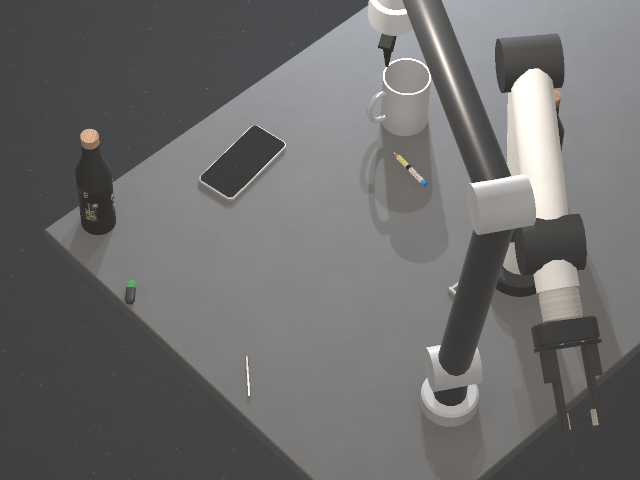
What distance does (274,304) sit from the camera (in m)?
3.783

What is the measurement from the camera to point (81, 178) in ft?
12.313

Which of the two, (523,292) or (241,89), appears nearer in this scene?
(523,292)

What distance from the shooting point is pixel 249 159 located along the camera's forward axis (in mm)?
3956

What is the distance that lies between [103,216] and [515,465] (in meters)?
1.254

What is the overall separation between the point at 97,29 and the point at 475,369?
210.4 cm

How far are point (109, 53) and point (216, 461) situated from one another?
1148 millimetres

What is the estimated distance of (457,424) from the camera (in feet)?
11.935

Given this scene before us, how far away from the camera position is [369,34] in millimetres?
4145

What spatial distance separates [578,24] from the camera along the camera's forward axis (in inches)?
164.03

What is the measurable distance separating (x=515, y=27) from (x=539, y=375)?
0.761 metres

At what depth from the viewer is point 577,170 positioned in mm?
3962

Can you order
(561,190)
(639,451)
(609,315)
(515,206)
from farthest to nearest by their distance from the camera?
(639,451), (609,315), (561,190), (515,206)

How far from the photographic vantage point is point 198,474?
465.6 centimetres

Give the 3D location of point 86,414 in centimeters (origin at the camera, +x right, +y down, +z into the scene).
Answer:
(-48.8, 36.5, 473.9)

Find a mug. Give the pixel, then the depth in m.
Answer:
(403,97), 3.919 m

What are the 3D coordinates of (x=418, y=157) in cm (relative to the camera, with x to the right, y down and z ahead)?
(17.3, -14.5, 397.5)
